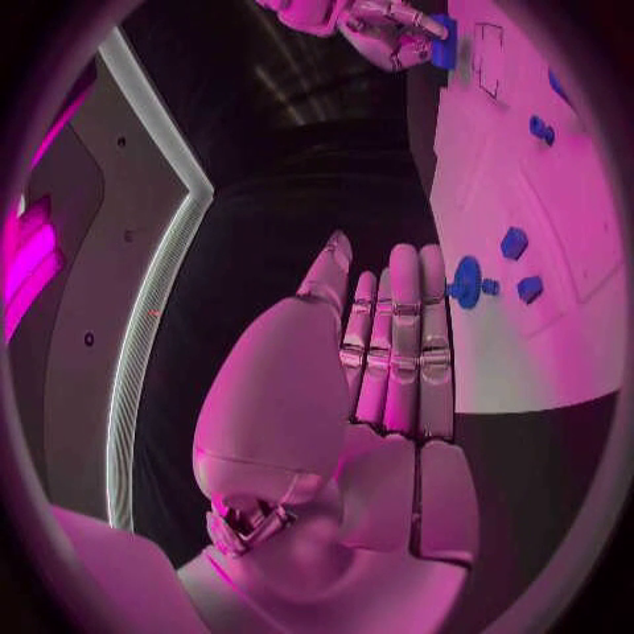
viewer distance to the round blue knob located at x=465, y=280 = 18.0 cm
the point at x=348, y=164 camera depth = 83.9 cm
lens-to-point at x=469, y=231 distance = 17.6 cm
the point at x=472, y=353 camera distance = 17.9 cm
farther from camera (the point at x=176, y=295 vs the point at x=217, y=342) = The point at x=176, y=295
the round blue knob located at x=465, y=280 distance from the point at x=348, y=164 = 91.3 cm
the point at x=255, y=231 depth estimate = 82.8 cm
